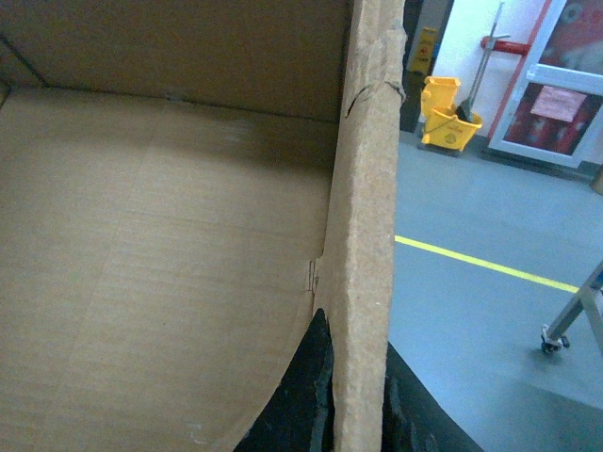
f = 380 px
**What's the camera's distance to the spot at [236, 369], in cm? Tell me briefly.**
The spot at [236, 369] is at a depth of 23.1 cm.

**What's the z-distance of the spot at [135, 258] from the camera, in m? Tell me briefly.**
Measured from the camera, the spot at [135, 258] is 0.259 m away.

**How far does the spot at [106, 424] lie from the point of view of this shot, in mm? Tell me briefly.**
In this image, the depth of the spot at [106, 424] is roughly 217 mm.

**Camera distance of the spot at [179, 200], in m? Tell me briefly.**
In this image, the depth of the spot at [179, 200] is roughly 0.276 m.

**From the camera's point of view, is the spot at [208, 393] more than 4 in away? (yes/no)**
yes

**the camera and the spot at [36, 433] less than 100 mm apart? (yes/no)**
no

